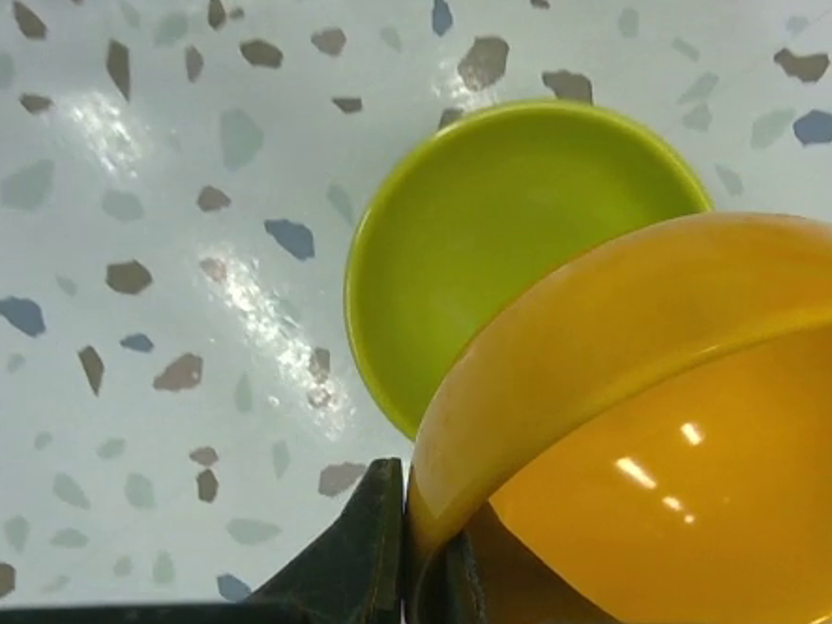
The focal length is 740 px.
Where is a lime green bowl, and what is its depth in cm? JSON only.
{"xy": [525, 182], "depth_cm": 22.8}
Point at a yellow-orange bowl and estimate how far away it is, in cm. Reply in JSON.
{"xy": [739, 416], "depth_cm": 16.1}
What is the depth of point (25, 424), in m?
0.277
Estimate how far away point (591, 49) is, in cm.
24.6
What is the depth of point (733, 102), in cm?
25.3
